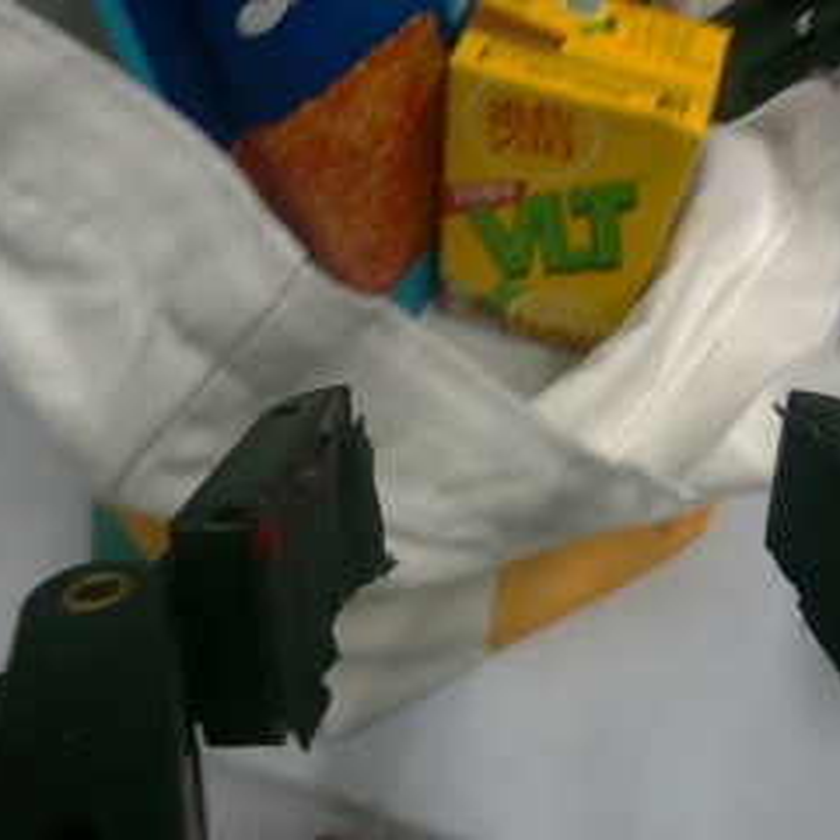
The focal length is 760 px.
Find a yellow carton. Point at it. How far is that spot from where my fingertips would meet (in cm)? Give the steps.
Where the fingertips would meet: at (564, 434), depth ≈ 11.2 cm
Yellow carton: at (582, 89), depth ≈ 17.8 cm
Forward = object depth - fingertip depth = 17.8 - 11.2 = 6.6 cm
Right of the fingertips ≈ 1.0 cm
Down from the fingertips ≈ -8.0 cm
Total distance = sqrt(forward^2 + right^2 + down^2) = sqrt(6.6^2 + 1.0^2 + (-8.0)^2) = 10.4 cm
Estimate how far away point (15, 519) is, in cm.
22.9
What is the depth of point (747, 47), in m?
0.272
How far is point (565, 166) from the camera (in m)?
0.197
